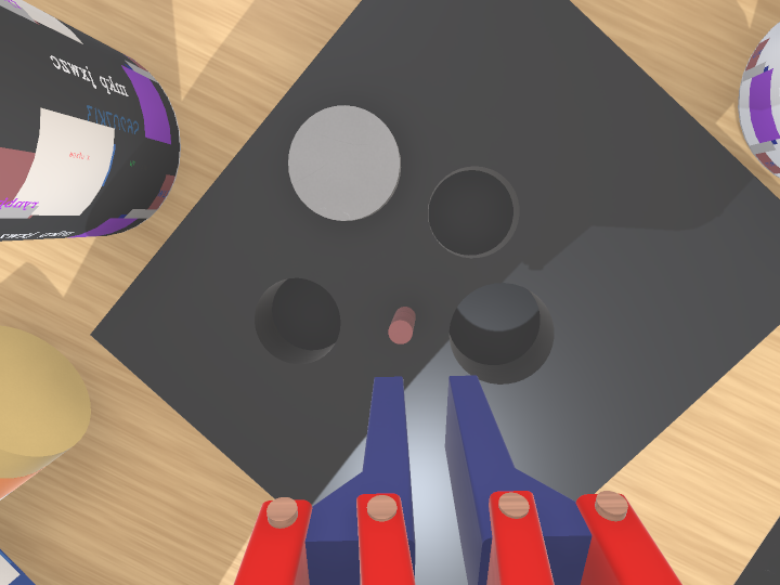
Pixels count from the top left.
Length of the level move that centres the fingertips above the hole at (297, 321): 4.6 centimetres
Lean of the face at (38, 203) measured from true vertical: 0 degrees
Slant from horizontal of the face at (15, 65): 90 degrees
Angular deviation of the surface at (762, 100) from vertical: 0 degrees
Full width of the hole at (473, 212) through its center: 3.0 centimetres
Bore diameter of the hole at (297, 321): 3.0 centimetres
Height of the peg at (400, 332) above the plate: 2.4 centimetres
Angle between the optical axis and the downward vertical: 9 degrees
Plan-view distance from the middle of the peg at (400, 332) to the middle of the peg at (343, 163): 5.4 centimetres
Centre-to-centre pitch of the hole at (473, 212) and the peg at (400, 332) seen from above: 4.1 centimetres
